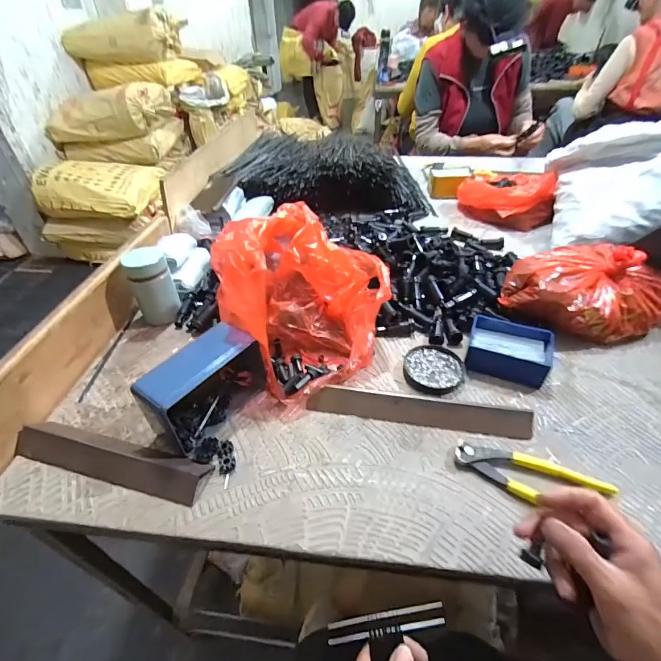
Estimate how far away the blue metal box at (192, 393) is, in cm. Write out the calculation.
Opposite edges: (150, 426), (257, 345)
Physical span ≈ 16.7 cm
Apparent span = sqrt((257 - 150)^2 + (426 - 345)^2) = 134 px
Focal length ≈ 380 px
Depth = focal length * physical span / apparent span = 380 * 16.7 / 134 = 47.4 cm
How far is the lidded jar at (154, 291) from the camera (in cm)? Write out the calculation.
Opposite edges: (138, 247), (166, 326)
Physical span ≈ 14.1 cm
Apparent span = sqrt((166 - 138)^2 + (326 - 247)^2) = 84 px
Depth = focal length * physical span / apparent span = 380 * 14.1 / 84 = 63.8 cm
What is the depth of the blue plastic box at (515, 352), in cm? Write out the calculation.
Opposite edges: (468, 343), (552, 363)
Physical span ≈ 12.5 cm
Apparent span = sqrt((552 - 468)^2 + (363 - 343)^2) = 86 px
Depth = focal length * physical span / apparent span = 380 * 12.5 / 86 = 55.2 cm
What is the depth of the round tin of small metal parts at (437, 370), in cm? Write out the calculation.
Opposite edges: (402, 370), (465, 370)
Physical span ≈ 9.0 cm
Apparent span = 465 - 402 = 63 px
Depth = focal length * physical span / apparent span = 380 * 9.0 / 63 = 54.3 cm
